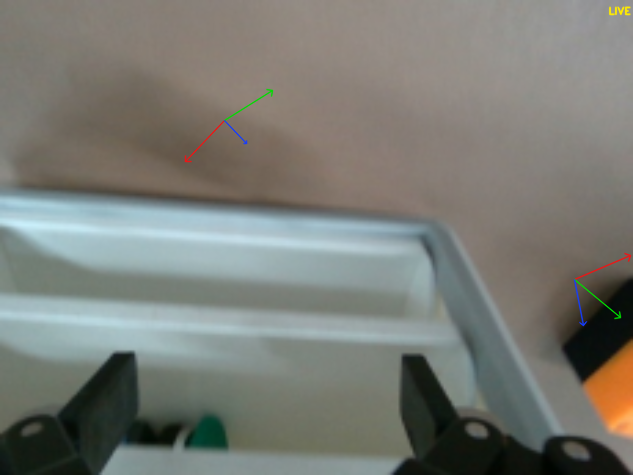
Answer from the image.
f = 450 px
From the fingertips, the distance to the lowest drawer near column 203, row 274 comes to 0.12 m.
